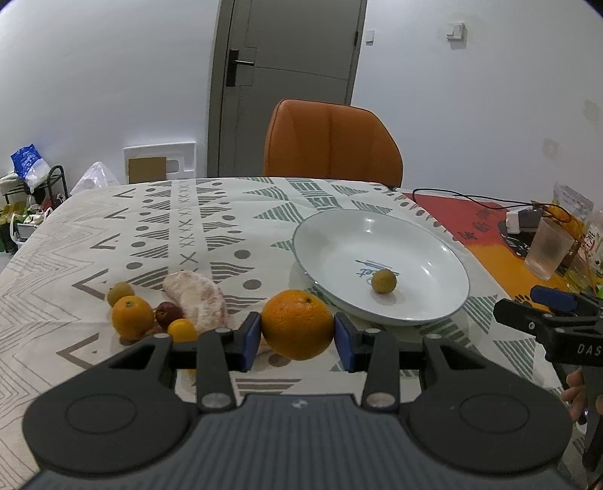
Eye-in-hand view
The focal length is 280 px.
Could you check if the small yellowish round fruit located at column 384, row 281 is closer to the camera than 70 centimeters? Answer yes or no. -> Yes.
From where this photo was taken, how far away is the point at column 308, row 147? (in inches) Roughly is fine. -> 31
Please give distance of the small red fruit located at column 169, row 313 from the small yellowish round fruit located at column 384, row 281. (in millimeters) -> 210
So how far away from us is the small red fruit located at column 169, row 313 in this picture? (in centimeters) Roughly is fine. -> 21
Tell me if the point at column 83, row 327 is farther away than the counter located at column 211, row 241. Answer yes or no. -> No.
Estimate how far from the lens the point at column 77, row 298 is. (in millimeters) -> 215
